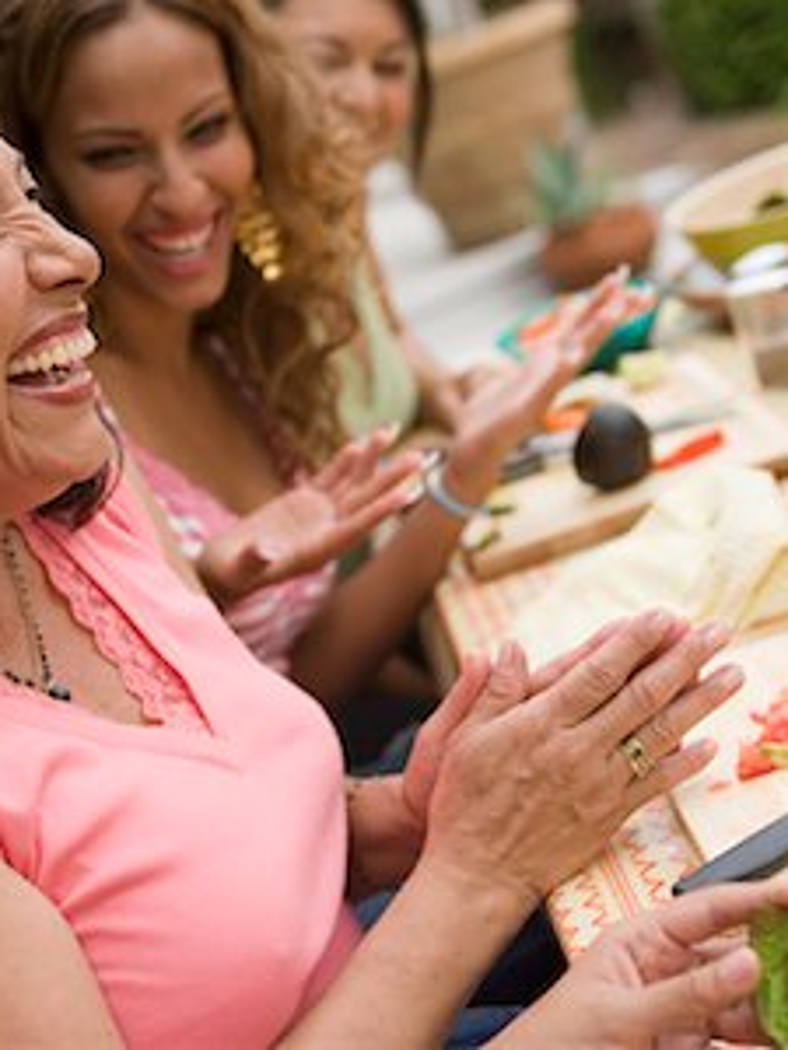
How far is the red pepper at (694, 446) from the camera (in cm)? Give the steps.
Edges: (654, 468), (724, 433)
Physical size ≈ 11.3 cm
Size in pixels = √((724 - 654)² + (468 - 433)²) = 78 px
Focal length ≈ 1720 px
Distance from the camera = focal length · physical size / size in pixels = 1720 · 11.3 / 78 = 249.2 cm
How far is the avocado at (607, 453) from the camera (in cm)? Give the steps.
Edges: (611, 401), (611, 493)
Physical size ≈ 13.2 cm
Size in pixels = 493 - 401 = 92 px
Distance from the camera = focal length · physical size / size in pixels = 1720 · 13.2 / 92 = 246.8 cm
